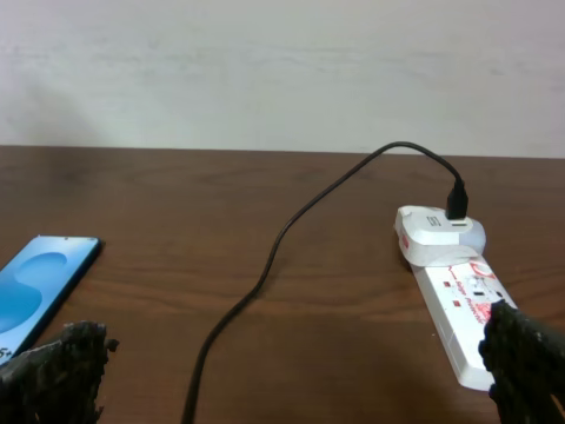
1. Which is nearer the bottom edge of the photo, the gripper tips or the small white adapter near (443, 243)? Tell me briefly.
The gripper tips are nearer the bottom of the photo than the small white adapter near (443, 243).
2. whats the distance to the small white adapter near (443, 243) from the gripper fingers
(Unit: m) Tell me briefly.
Around 0.275 metres to the small white adapter near (443, 243).
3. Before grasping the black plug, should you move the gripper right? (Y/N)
Y.
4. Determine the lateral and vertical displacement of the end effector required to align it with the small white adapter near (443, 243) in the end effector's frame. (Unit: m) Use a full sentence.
The gripper should go 0.139 metres to the right and 0.092 metres down.
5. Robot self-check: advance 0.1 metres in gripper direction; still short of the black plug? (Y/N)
Y.
